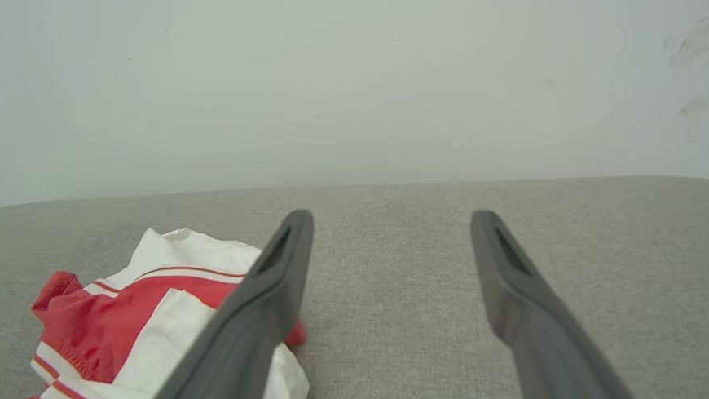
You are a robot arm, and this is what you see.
What's the camera's distance to the surface at column 532, row 233?
0.355m.

Ranking the surface at column 361, row 223 and the surface at column 407, row 348 by distance from the camera, which comes out farther?
The surface at column 361, row 223.

Estimate the camera's range to the garment located at column 110, row 316.
0.285m.

What distance is the surface at column 191, row 121 from the camera at?
0.691m.

I want to know how far the surface at column 564, row 118 is from the camera.
0.576m.

Estimate the distance from the camera to the surface at column 646, row 130.
0.561m.

